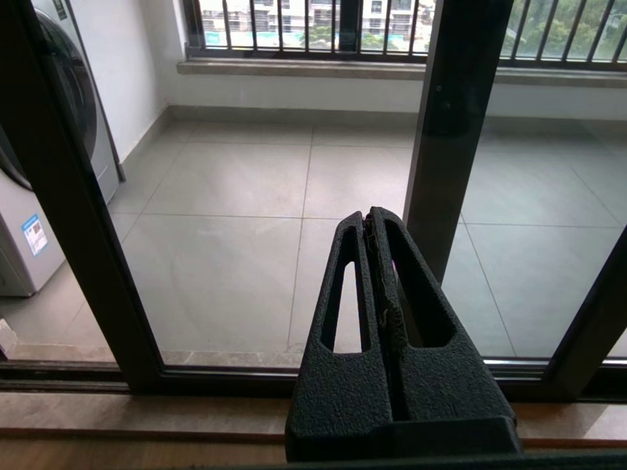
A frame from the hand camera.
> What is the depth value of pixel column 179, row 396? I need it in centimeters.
94.4 centimeters
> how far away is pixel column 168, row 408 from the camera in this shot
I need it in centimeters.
92.0 centimeters
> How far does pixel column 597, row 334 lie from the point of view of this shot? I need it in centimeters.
77.3 centimeters
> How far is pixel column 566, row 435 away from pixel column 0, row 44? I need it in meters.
1.142 meters
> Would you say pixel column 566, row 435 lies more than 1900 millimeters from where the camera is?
No
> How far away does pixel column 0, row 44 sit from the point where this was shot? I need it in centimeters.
49.2 centimeters
